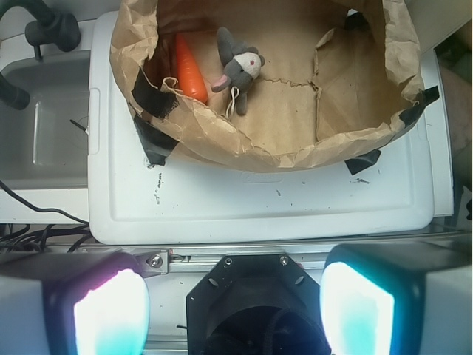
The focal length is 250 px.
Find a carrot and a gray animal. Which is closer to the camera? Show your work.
Carrot: pixel (190, 68), depth ≈ 27.2 cm
Gray animal: pixel (239, 61), depth ≈ 24.6 cm
Compare the depths: 24.6 < 27.2
Answer: gray animal
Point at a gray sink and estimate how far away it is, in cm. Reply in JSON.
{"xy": [45, 126], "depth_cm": 36.4}
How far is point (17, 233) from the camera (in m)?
0.30
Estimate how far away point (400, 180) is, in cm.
28.5
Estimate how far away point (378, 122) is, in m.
0.26
